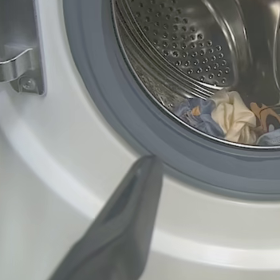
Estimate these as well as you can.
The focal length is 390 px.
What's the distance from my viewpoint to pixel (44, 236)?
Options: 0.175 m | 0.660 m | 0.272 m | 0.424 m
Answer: 0.424 m
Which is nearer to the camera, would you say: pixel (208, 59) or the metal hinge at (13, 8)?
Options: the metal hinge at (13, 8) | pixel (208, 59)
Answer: the metal hinge at (13, 8)
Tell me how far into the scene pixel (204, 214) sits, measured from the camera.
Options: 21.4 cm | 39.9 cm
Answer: 39.9 cm
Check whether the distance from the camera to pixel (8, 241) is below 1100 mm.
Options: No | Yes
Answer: Yes
